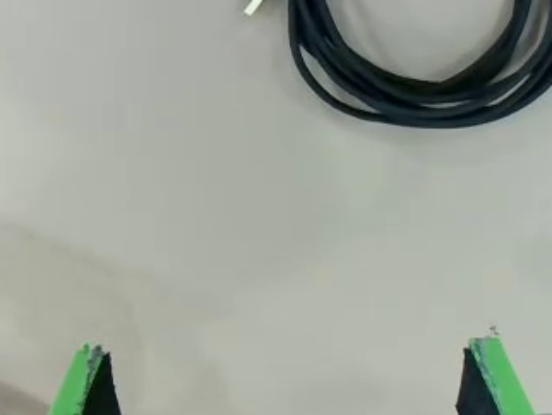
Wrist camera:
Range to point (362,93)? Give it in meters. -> about 0.279 m
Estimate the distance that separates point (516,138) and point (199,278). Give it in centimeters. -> about 18.1 cm
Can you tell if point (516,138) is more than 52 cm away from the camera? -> no
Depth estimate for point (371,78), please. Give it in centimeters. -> about 27.7 cm
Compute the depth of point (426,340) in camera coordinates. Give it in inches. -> about 12.7 in
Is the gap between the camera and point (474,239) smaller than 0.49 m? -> yes
